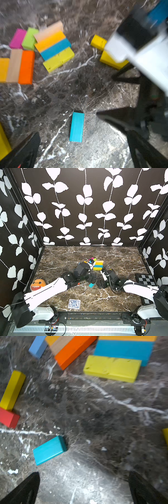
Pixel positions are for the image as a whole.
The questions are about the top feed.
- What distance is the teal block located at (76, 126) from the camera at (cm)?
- 22.5 cm
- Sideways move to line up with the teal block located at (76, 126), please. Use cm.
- left by 1.3 cm
